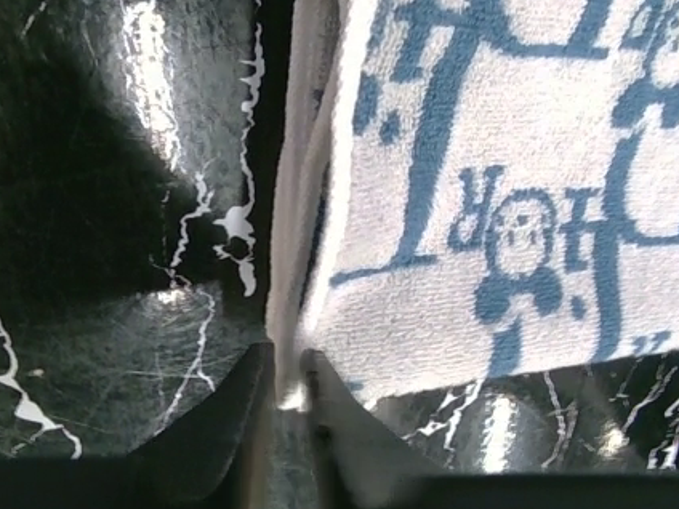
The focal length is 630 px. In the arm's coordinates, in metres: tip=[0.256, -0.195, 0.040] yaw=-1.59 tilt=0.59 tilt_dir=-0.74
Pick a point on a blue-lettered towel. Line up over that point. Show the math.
Blue-lettered towel: at (558, 132)
Going straight down, the gripper lands at: (243, 308)
Gap right in the picture ≈ 0.077 m
Gap up in the picture ≈ 0.049 m
Picture right, in the arm's axes = (cos(yaw), sin(yaw)) = (cos(-1.59), sin(-1.59)) = (-0.019, -1.000)
Picture up, in the arm's axes = (-sin(yaw), cos(yaw)) = (1.000, -0.019)
Move = gap right × picture right + gap up × picture up = 0.077 × (-0.019, -1.000) + 0.049 × (1.000, -0.019) = (0.048, -0.078) m
New position = tip + move = (0.256, -0.195) + (0.048, -0.078) = (0.304, -0.273) m
Distance to move = √(0.048² + (-0.078)²) = 0.092 m
Lined up before the move (within 0.02 m)? 0.092 ≥ 0.02, so no
